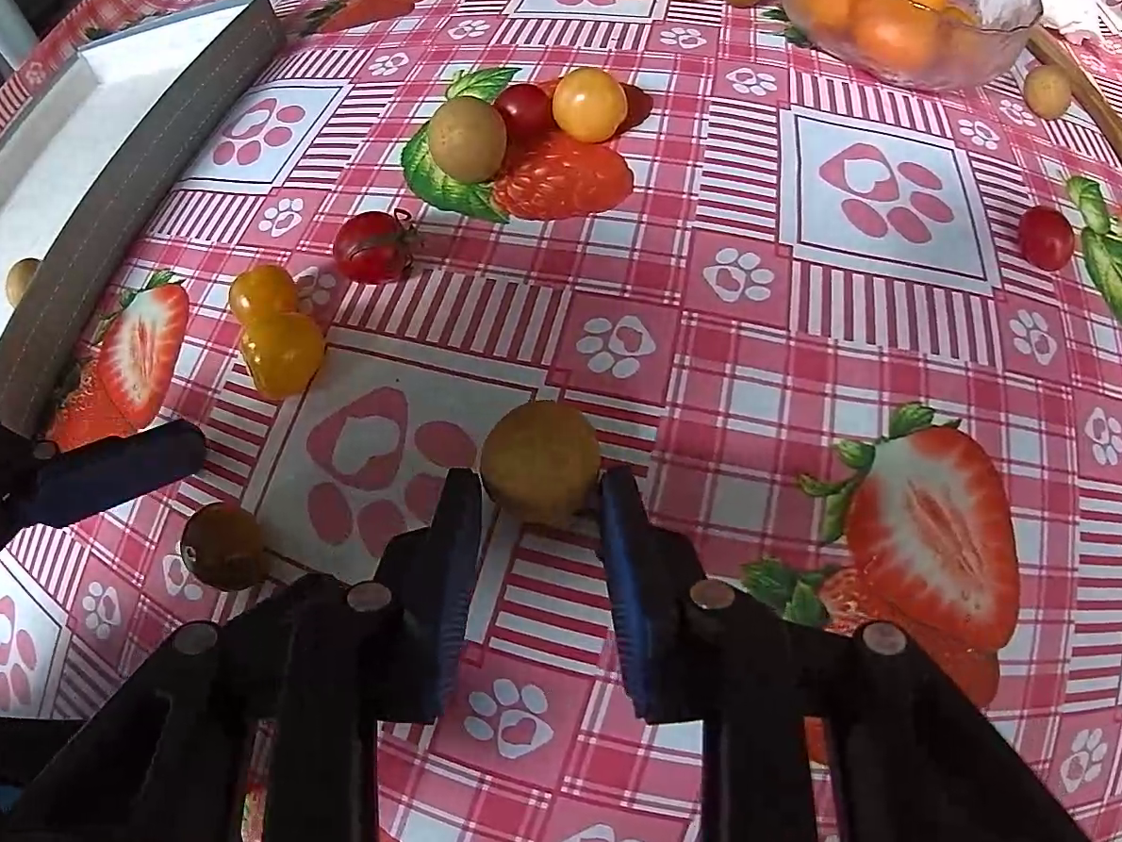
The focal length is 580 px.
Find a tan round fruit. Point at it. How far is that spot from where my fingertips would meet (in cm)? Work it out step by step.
Where the fingertips would meet: pixel (540, 501), depth ≈ 12.9 cm
Tan round fruit: pixel (539, 464), depth ≈ 11.2 cm
Forward = object depth - fingertip depth = 11.2 - 12.9 = -1.7 cm
Right of the fingertips ≈ 0.0 cm
Down from the fingertips ≈ -1.3 cm
Total distance = √(forward² + right² + down²) = √((-1.7)² + 0.0² + (-1.3)²) = 2.1 cm
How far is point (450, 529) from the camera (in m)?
0.097
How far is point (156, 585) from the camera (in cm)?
13.0
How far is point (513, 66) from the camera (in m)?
0.216
